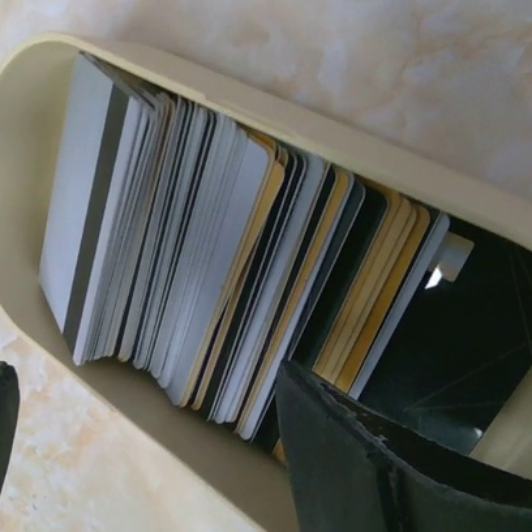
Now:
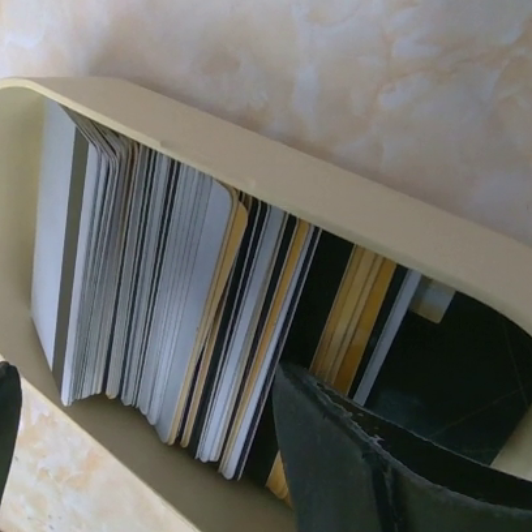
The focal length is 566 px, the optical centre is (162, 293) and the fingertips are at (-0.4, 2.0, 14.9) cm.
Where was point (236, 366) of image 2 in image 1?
[260, 326]
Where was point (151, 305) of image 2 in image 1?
[174, 265]
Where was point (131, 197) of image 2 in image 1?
[163, 157]
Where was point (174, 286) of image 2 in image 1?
[198, 246]
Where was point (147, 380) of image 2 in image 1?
[163, 341]
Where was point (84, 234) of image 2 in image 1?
[115, 191]
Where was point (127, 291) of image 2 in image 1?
[150, 251]
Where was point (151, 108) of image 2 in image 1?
[189, 69]
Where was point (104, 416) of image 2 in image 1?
[115, 378]
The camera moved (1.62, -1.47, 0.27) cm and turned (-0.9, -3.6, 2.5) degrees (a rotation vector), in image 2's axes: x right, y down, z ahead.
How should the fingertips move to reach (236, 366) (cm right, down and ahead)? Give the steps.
Match in image 1: (260, 326)
Lens distortion: small
Without the rotation = (260, 326) rotated by (0.9, 3.6, -2.5) degrees = (298, 312)
Disparity in x = 298 − 236 = 62 px
Pixels from centre = 298 − 162 = 136 px
Depth = (focal length × move right − pixels from centre × move ahead) ÷ disparity = (566 × 1.62 − 136 × 0.27) ÷ 62 = (916.92 − 36.72) ÷ 62 = 880.2 ÷ 62 = 14.2 cm
Right of the camera = (x − centre x) × depth ÷ focal length = (236 − 162) × 14.2 ÷ 566 = 1.9 cm
Down from the camera = (y − centre y) × depth ÷ focal length = (366 − 293) × 14.2 ÷ 566 = 1.8 cm
From the fingertips = (right, down, depth) − fingertips = (1.9, 1.8, 14.2) − (-0.4, 2.0, 14.9) = (2.3, -0.2, -0.7) cm
Between the fingers? maybe
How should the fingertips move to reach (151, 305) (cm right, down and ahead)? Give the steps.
Match in image 1: (174, 265)
Lens distortion: small
Without the rotation = (174, 265) rotated by (0.9, 3.6, -2.5) degrees = (208, 255)
Disparity in x = 208 − 151 = 57 px
Pixels from centre = 208 − 162 = 46 px
Depth = (focal length × move right − pixels from centre × move ahead) ÷ disparity = (566 × 1.62 − 46 × 0.27) ÷ 57 = (916.92 − 12.42) ÷ 57 = 904.5 ÷ 57 = 15.9 cm
Right of the camera = (x − centre x) × depth ÷ focal length = (151 − 162) × 15.9 ÷ 566 = -0.3 cm
Down from the camera = (y − centre y) × depth ÷ focal length = (305 − 293) × 15.9 ÷ 566 = 0.3 cm
From the fingertips = (right, down, depth) − fingertips = (-0.3, 0.3, 15.9) − (-0.4, 2.0, 14.9) = (0.1, -1.7, 1.0) cm
Between the fingers? no
